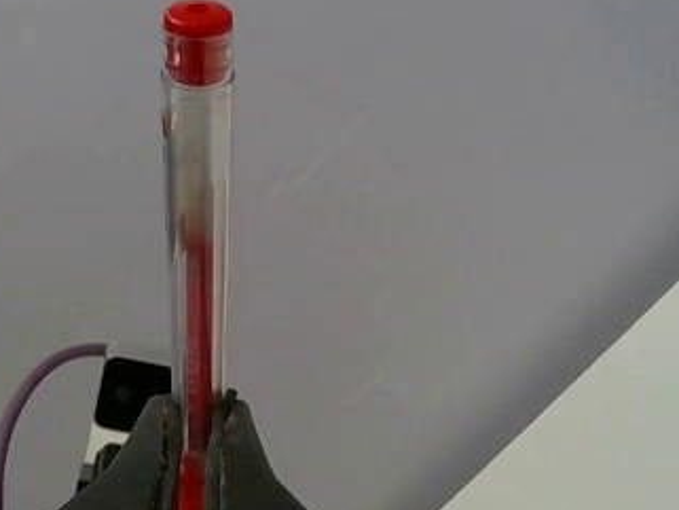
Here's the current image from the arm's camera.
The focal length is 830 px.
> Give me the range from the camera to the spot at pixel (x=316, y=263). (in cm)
The camera is 74.7cm from the spot at pixel (x=316, y=263).
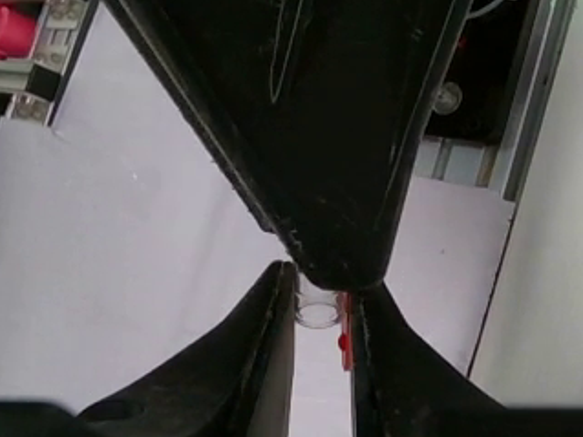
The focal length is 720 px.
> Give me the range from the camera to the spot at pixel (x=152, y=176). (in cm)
The camera is 59.8cm from the spot at pixel (x=152, y=176).
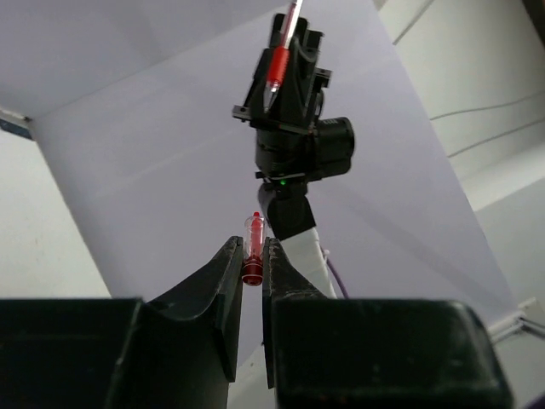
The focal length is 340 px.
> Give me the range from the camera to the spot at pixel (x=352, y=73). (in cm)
The camera is 89.5cm from the spot at pixel (x=352, y=73).
